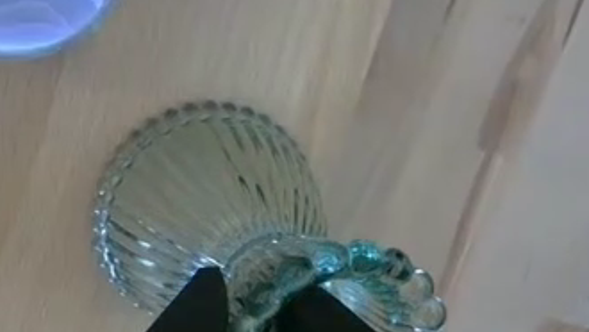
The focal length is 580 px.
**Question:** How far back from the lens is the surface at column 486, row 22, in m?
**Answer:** 0.247 meters

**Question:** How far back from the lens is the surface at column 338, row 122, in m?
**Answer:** 0.185 meters

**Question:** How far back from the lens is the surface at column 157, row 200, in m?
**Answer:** 0.161 meters

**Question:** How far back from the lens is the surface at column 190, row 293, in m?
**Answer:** 0.091 meters

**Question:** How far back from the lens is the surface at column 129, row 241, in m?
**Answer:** 0.160 meters

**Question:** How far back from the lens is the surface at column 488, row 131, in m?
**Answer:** 0.258 meters

